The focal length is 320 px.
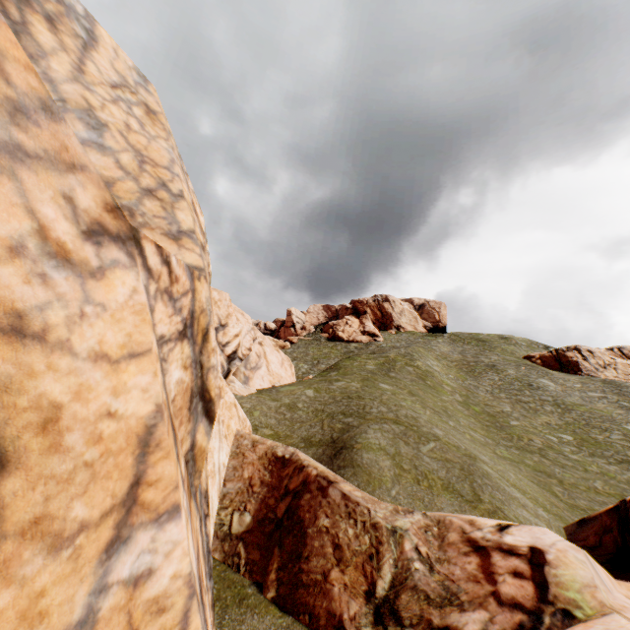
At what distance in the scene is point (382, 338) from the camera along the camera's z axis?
72.0 meters

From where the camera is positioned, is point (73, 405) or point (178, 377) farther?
point (178, 377)

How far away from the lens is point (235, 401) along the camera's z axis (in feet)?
52.5

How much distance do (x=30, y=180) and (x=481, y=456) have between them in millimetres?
18844

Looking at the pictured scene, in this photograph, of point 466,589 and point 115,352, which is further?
point 466,589

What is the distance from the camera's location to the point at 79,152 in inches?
141

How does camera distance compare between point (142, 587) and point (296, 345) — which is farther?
point (296, 345)

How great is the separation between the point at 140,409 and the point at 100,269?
1811mm

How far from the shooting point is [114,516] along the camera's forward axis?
138 inches

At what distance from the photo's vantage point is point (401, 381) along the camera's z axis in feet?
98.1

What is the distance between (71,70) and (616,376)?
65.9 meters

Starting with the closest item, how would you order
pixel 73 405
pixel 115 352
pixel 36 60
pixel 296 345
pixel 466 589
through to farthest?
pixel 73 405 → pixel 115 352 → pixel 36 60 → pixel 466 589 → pixel 296 345

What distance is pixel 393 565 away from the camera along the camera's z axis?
803 centimetres

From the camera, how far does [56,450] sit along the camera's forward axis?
296 cm

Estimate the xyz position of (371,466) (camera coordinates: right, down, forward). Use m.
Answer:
(2.36, 6.30, 13.12)

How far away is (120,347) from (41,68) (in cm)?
504

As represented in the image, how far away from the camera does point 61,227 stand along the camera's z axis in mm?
3254

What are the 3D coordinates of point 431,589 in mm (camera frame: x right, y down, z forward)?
(2699, 6344, 7289)

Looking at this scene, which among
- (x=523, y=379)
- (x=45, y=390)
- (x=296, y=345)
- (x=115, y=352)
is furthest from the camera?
(x=296, y=345)

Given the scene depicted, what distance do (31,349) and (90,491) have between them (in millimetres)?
1585

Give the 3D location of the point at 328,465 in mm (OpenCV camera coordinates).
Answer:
(576, 6508, 13656)

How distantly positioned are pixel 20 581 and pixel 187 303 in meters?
4.09

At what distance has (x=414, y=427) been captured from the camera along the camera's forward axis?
55.7ft
